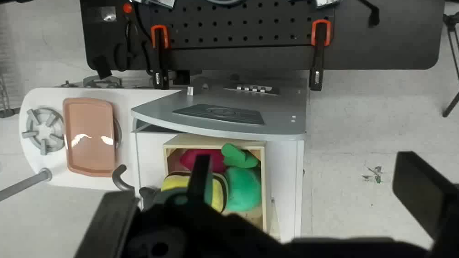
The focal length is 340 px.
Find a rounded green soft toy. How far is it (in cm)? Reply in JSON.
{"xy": [243, 177], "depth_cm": 41.3}
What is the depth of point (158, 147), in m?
0.49
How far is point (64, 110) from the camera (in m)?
0.90
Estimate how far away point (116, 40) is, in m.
0.59
